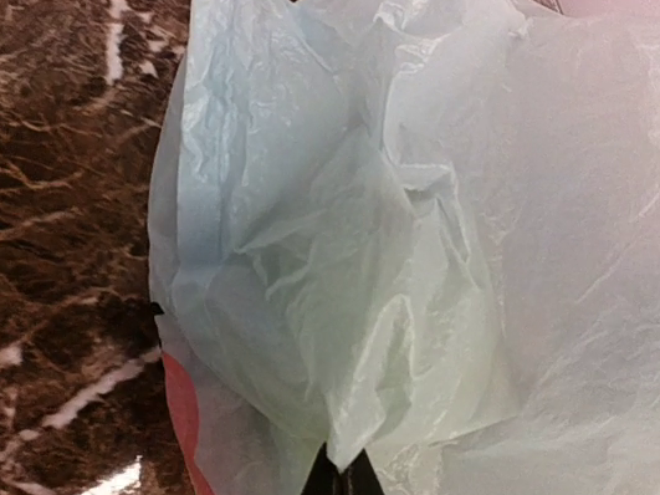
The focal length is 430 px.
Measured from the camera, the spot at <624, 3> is 52 centimetres away.
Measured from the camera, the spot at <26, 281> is 11 centimetres away.
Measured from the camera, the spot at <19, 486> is 9 centimetres away.
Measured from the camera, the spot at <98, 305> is 12 centimetres away.
